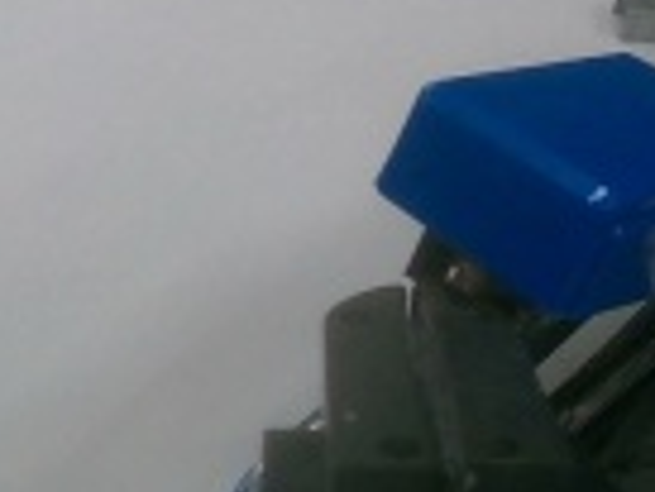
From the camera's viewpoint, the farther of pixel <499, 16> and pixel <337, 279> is pixel <499, 16>.
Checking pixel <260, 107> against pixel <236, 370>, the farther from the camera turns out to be pixel <260, 107>.
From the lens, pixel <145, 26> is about 250 millimetres away.
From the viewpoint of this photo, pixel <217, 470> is 164 millimetres away.
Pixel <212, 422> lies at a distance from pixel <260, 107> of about 85 millimetres.
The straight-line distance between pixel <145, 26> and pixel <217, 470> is 126 millimetres.
